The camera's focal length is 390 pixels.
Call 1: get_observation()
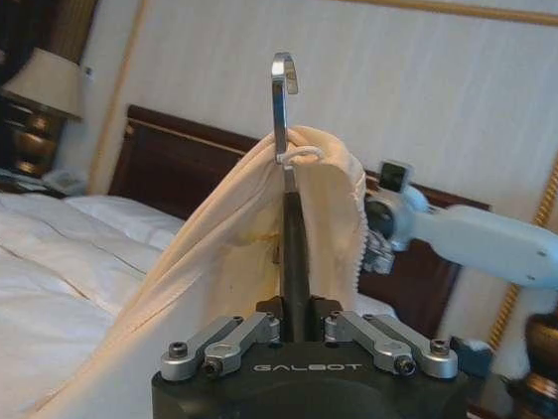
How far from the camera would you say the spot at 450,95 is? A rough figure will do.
1.7 m.

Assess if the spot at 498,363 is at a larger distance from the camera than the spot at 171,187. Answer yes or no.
No.

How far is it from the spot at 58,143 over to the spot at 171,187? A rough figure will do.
1.0 m.

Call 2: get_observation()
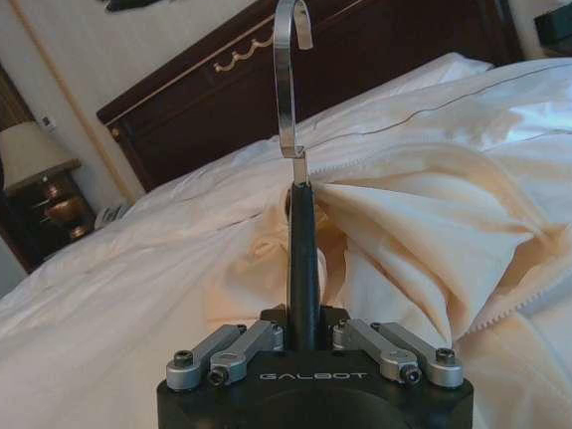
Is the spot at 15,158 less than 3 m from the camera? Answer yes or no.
Yes.

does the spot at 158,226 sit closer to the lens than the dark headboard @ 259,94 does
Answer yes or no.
Yes.

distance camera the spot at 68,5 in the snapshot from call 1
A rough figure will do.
2.6 m.

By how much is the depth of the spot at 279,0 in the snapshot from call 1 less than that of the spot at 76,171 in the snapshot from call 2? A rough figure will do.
0.5 m.

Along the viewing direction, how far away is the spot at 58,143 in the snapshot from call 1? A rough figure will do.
2.5 m.

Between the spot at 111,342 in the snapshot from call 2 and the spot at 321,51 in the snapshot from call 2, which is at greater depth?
The spot at 321,51 in the snapshot from call 2.

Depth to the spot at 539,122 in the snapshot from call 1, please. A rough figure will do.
1.6 m.

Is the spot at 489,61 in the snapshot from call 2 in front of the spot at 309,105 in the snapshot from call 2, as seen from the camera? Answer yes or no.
Yes.

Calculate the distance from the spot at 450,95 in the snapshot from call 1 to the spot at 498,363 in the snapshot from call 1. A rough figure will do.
1.1 m.

